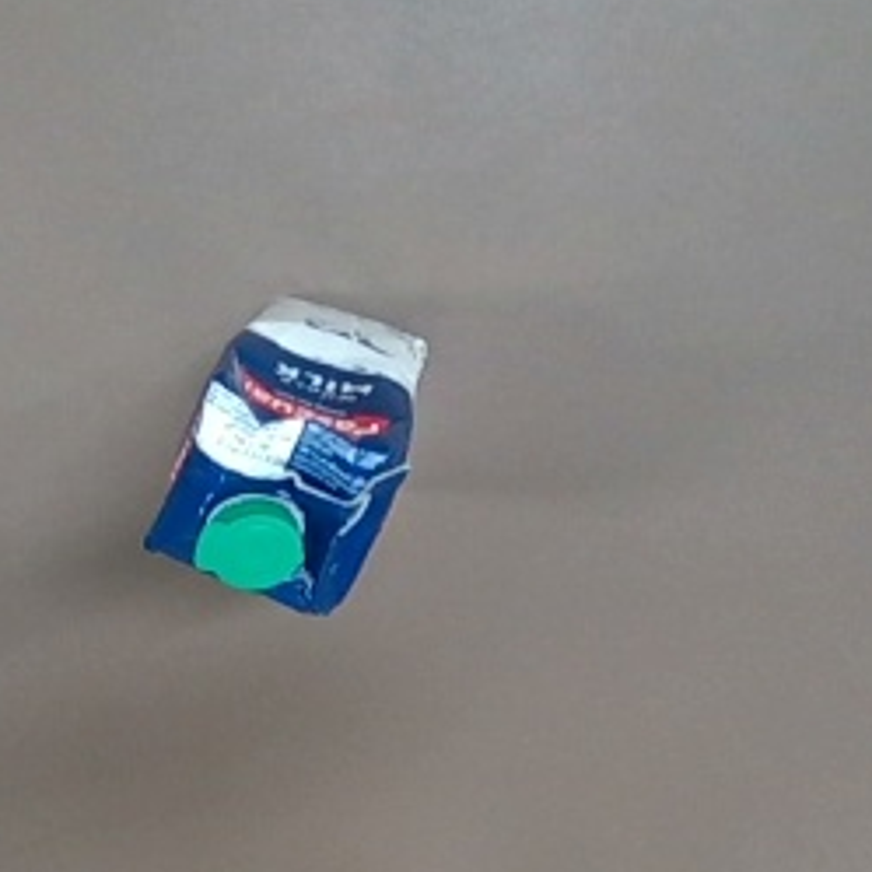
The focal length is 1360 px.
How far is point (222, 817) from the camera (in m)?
0.681
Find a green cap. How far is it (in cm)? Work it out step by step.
Location: (246, 544)
Edge pixels: (197, 544), (302, 544)
Span in the image = 302 - 197 = 105 px
True span ≈ 3.5 cm
Distance = focal length * true span / span in the image = 1360 * 3.5 / 105 = 45.3 cm
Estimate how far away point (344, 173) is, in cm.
60.5
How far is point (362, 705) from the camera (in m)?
0.665
